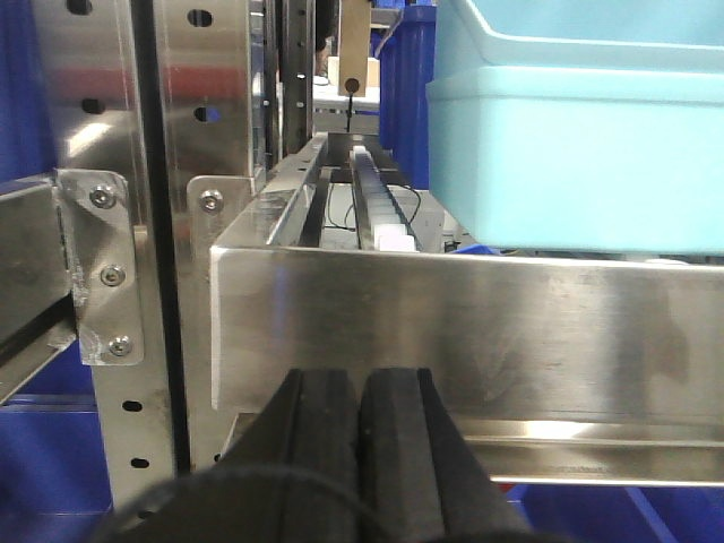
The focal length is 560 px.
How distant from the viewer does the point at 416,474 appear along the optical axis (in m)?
0.078

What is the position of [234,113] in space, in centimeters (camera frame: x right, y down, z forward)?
(-6.2, -7.2, 30.5)

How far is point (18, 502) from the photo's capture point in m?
0.919

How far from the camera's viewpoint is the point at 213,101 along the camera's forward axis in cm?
30.2

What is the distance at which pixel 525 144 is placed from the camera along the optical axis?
0.313 meters

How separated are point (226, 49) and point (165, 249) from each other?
122 mm

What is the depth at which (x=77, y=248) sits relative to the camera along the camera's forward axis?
0.326 m

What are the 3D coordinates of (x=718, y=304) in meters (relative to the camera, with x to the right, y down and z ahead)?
(0.144, 0.023, 0.219)

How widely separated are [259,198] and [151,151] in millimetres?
88

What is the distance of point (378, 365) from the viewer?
220 millimetres

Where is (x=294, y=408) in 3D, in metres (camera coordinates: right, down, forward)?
(-0.009, 0.027, 0.093)

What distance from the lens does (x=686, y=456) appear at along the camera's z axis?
235 mm

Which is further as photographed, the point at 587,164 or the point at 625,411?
the point at 587,164

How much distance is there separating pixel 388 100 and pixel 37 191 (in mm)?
626

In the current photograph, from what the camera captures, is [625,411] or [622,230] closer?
[625,411]

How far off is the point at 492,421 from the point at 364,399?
5.61 inches

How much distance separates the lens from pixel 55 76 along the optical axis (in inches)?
11.64

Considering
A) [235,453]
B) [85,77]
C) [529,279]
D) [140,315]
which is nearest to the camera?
[235,453]

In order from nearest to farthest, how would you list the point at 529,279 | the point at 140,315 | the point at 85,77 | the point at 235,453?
1. the point at 235,453
2. the point at 529,279
3. the point at 85,77
4. the point at 140,315

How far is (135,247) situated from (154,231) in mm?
15

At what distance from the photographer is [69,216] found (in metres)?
0.319

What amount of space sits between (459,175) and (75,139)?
0.723ft

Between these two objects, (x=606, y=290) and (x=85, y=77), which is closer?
(x=606, y=290)
